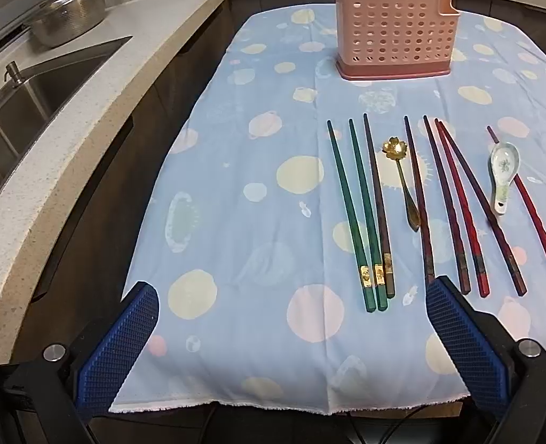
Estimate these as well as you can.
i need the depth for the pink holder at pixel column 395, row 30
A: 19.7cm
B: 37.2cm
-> B
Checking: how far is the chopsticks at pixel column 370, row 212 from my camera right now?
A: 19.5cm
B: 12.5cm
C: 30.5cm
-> C
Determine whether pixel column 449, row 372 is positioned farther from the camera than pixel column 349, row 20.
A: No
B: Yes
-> A
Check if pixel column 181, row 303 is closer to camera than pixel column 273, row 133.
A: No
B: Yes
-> B
